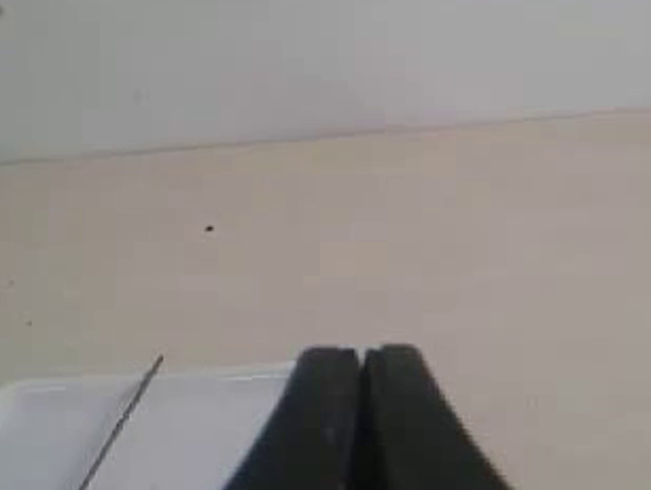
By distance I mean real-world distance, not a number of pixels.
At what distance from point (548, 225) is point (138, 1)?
320 millimetres

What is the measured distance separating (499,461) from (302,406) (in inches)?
14.22

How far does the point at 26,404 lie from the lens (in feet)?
1.776

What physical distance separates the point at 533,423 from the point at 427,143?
0.269 meters

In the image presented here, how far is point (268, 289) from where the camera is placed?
22.99 inches

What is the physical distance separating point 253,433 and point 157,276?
0.158 meters

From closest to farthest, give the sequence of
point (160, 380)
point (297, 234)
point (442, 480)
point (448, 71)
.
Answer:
point (442, 480) < point (160, 380) < point (297, 234) < point (448, 71)

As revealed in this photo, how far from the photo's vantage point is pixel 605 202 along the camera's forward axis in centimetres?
58.7

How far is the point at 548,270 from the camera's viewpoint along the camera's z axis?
547mm

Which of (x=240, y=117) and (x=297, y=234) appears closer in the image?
(x=297, y=234)

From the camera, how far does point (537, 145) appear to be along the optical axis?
0.655 metres

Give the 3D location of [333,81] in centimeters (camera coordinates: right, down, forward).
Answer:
(0.6, -11.2, 71.0)

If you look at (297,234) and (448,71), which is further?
(448,71)

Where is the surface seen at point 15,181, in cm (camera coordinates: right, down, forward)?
(-22.4, -4.7, 76.4)

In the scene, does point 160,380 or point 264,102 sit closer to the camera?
point 160,380

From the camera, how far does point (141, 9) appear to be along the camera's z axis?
70.7cm

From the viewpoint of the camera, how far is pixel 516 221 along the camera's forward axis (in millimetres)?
589

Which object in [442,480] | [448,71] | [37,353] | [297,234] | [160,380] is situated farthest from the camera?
[448,71]

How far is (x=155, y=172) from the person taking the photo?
0.732m

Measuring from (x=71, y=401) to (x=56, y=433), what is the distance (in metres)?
0.021

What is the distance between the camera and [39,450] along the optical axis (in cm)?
51.2

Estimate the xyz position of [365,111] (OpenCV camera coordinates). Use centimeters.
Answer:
(2.8, -9.3, 72.0)

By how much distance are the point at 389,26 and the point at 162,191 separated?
189 mm
